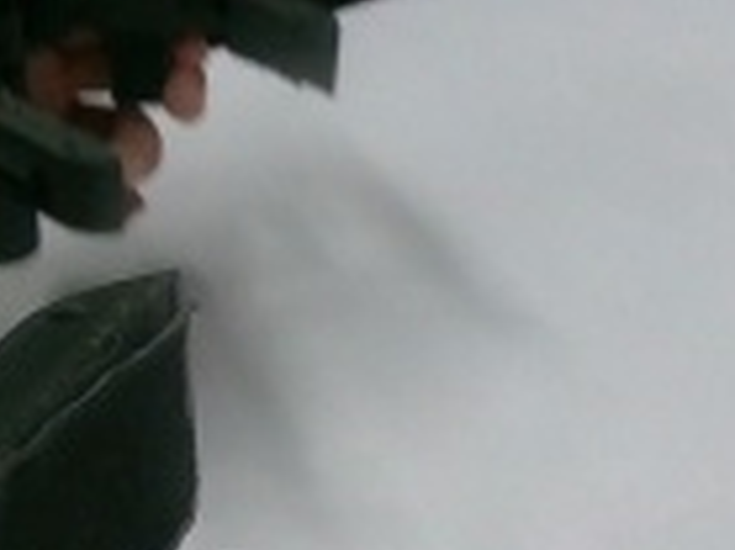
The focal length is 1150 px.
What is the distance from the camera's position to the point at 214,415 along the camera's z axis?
39.3 centimetres

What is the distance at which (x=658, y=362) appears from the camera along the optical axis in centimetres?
36.8

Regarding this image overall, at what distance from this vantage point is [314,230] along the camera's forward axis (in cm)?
46.9

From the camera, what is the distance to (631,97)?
50.7 centimetres

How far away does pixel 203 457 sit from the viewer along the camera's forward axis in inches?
14.82

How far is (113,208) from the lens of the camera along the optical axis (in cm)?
28.7

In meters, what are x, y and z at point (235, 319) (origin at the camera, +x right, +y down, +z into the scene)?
(-0.047, 0.017, 0.432)

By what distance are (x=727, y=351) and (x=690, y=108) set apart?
160 mm

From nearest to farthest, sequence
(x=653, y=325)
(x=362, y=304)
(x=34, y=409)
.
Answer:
(x=34, y=409), (x=653, y=325), (x=362, y=304)

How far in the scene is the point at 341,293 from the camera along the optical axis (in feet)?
1.416

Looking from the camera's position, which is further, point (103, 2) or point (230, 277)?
point (230, 277)

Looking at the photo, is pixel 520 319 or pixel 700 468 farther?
pixel 520 319

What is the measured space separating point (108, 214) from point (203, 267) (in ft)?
0.577

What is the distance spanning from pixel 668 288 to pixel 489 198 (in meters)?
0.095

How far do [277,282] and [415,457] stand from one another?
0.113 meters

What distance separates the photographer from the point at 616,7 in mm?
581

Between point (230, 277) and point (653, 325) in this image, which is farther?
point (230, 277)

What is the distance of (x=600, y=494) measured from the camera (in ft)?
1.079

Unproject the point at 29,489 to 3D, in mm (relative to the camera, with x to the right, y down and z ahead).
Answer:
(-20, 13, 72)

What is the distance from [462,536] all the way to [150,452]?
0.831 ft

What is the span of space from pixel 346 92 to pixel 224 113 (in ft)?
0.193

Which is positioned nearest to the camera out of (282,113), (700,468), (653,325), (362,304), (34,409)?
(34,409)

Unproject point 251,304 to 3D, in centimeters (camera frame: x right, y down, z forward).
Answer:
(-4.2, 1.1, 43.8)
